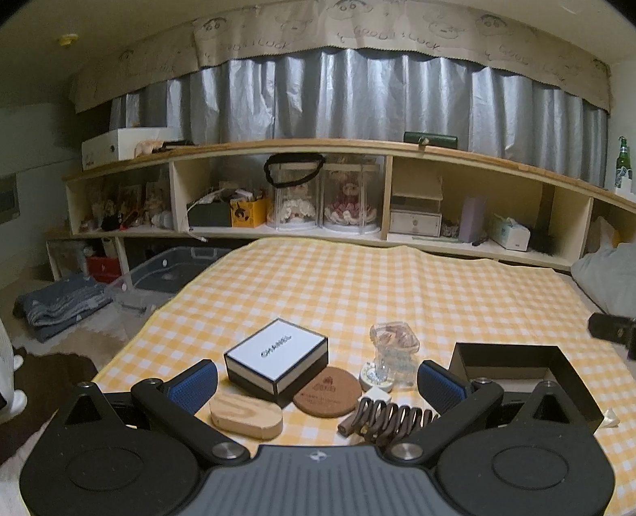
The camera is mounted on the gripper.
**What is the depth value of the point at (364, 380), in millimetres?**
about 396 millimetres

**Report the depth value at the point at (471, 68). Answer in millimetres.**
about 894 millimetres

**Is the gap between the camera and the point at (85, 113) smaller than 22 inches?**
no

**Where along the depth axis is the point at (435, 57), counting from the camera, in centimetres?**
about 90.3 centimetres

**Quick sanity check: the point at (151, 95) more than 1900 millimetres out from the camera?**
no

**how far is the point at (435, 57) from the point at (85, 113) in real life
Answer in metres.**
about 1.838 metres

